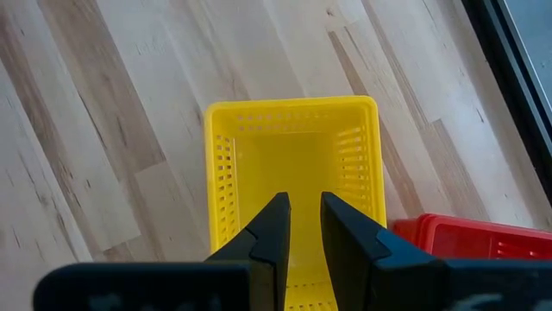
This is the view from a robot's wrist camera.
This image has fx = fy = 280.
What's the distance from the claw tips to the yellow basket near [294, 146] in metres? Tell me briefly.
I estimate 0.141 meters.
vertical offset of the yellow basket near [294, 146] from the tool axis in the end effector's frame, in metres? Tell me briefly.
You'd move 0.023 meters down.
